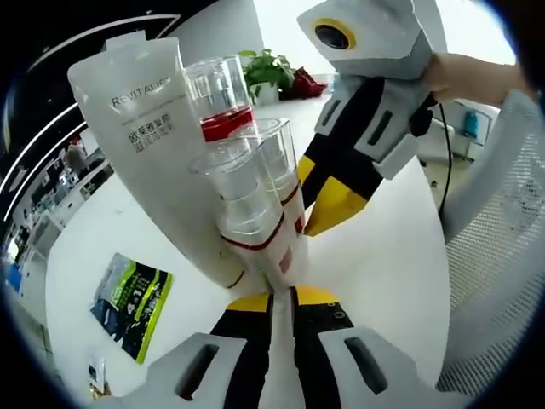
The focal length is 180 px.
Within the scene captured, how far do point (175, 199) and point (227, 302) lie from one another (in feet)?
0.369

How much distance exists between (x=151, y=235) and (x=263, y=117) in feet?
1.887

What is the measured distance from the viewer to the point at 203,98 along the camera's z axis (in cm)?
8.4

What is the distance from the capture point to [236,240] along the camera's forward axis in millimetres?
81

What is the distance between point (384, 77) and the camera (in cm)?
8.0

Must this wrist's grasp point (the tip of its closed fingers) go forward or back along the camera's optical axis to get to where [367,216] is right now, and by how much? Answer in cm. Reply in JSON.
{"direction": "forward", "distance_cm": 6.0}

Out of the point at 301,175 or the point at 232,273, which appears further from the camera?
the point at 301,175

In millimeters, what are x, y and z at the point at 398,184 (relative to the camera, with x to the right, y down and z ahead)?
(173, -29, 213)

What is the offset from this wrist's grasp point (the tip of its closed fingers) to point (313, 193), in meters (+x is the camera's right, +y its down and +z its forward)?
(0.033, -0.059, 0.018)

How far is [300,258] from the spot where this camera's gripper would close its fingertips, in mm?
27

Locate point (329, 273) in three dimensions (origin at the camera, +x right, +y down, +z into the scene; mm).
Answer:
(47, 60, 146)

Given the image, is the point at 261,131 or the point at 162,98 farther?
the point at 261,131

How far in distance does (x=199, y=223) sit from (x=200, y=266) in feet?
0.105

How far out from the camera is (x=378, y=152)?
88 mm

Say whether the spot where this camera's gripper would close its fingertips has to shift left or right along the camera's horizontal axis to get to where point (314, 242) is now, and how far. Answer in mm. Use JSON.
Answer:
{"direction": "right", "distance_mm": 41}

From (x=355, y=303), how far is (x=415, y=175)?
0.223 metres

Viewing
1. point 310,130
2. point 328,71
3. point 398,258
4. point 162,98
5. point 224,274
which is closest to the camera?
point 162,98

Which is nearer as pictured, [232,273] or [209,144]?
[209,144]

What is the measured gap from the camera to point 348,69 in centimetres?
9.7

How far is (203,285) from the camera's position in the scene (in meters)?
0.157

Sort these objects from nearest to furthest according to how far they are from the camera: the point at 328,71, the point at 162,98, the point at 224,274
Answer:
the point at 162,98
the point at 224,274
the point at 328,71

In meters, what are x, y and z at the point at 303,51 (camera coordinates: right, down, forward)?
(0.341, -1.899, 1.621)

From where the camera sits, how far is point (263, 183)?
0.258ft

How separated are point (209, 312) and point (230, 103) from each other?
0.166 m

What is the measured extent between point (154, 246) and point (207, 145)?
0.202 metres

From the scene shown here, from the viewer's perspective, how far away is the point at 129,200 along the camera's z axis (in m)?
0.345

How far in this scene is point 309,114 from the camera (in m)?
0.559
